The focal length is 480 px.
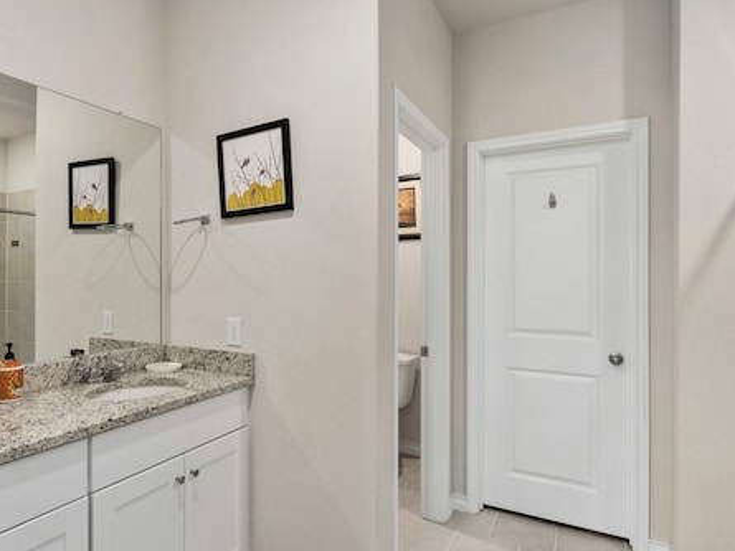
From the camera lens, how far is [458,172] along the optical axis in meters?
2.83

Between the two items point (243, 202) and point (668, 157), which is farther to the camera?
point (668, 157)

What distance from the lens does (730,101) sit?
2.17m

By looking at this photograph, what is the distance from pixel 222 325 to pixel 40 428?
0.91 meters

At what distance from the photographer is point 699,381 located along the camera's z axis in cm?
221

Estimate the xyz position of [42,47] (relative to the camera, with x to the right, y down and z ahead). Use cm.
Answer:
(-126, -88, 173)

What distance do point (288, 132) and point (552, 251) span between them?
156 centimetres

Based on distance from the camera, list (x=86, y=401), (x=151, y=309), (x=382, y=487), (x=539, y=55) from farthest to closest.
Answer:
(x=539, y=55) → (x=151, y=309) → (x=382, y=487) → (x=86, y=401)

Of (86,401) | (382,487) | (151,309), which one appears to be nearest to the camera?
(86,401)

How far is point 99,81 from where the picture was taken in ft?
6.44

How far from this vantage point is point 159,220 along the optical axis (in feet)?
7.28

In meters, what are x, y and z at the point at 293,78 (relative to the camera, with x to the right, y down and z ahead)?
(-0.31, -0.80, 1.95)

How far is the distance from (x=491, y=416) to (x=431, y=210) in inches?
47.5

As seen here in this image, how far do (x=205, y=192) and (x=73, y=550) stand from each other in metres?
1.46

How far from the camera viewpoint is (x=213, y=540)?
179 cm

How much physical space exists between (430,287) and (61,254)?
1804mm

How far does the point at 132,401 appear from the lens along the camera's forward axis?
1540 mm

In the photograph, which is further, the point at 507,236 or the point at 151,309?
the point at 507,236

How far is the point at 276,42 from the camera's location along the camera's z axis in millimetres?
1990

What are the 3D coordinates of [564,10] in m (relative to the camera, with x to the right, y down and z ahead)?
(0.98, -1.35, 2.65)

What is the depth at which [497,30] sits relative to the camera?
9.11 feet

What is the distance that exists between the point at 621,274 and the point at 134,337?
237 cm

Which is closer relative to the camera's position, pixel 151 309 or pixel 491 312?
pixel 151 309
